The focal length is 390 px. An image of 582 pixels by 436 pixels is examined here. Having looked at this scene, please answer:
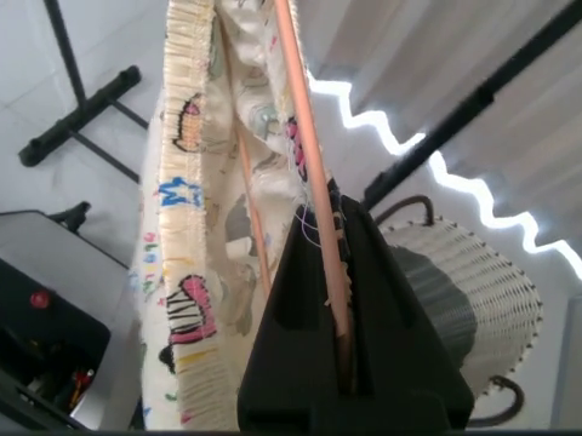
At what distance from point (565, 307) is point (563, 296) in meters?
0.038

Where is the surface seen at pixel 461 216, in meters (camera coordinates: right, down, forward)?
(0.590, -0.007, 1.336)

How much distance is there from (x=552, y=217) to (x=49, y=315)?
139.4cm

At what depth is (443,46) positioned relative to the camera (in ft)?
3.342

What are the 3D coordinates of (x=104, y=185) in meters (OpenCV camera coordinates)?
(-0.487, -0.085, 1.021)

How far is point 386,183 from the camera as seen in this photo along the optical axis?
2.113ft

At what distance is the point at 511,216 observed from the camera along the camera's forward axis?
4.398 feet

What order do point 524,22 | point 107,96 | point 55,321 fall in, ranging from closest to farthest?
point 55,321
point 524,22
point 107,96

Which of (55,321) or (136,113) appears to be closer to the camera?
(55,321)

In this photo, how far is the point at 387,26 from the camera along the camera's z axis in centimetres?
107.9

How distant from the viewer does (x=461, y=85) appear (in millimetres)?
1079

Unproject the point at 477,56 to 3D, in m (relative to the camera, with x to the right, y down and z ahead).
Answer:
(0.479, -0.417, 0.987)

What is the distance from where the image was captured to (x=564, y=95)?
3.068ft

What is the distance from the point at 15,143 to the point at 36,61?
0.261 meters

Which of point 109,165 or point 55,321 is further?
point 109,165

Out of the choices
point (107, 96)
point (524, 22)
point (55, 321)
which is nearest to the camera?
point (55, 321)

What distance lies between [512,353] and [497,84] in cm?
49.2

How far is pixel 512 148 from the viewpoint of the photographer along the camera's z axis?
1141mm

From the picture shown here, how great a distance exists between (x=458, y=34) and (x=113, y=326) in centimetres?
102.7

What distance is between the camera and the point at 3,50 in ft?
3.456

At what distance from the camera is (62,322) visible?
0.670 metres

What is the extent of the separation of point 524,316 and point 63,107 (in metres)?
1.225

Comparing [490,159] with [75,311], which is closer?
[75,311]
